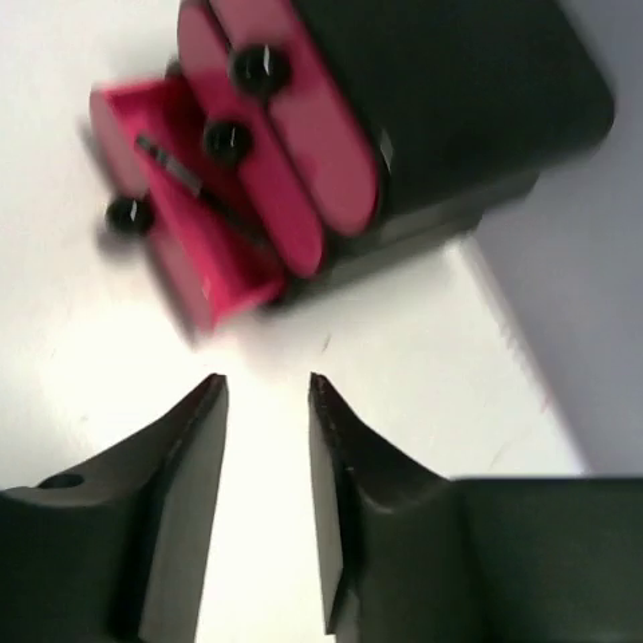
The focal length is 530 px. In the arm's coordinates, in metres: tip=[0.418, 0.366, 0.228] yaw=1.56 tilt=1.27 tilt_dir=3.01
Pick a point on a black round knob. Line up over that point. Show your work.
Black round knob: at (260, 70)
Going straight down, the gripper lands at: (153, 462)
Gap right in the picture ≈ 0.007 m
Gap up in the picture ≈ 0.164 m
Picture right, in the arm's axes = (cos(yaw), sin(yaw)) = (cos(1.56), sin(1.56)) = (0.011, 1.000)
Picture up, in the arm's axes = (-sin(yaw), cos(yaw)) = (-1.000, 0.011)
Move = gap right * picture right + gap up * picture up = 0.007 * (0.011, 1.000) + 0.164 * (-1.000, 0.011) = (-0.164, 0.009) m
Target = tip + move = (0.418, 0.366) + (-0.164, 0.009) = (0.254, 0.375) m
Distance to move = sqrt((-0.164)^2 + 0.009^2) = 0.164 m
Already lined up (within 0.02 m)? 0.164 >= 0.02, so no
